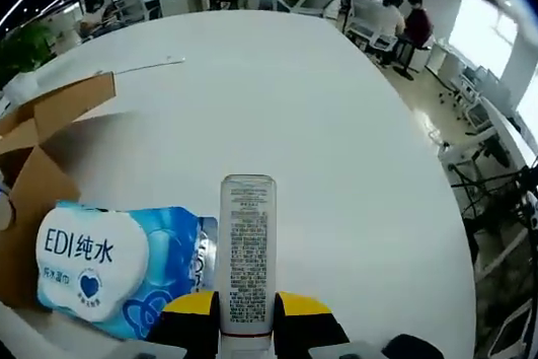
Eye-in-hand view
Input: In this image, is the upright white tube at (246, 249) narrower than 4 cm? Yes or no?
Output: Yes
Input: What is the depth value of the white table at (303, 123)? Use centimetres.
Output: 26.0 cm
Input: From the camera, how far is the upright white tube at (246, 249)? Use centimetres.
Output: 9.7 cm
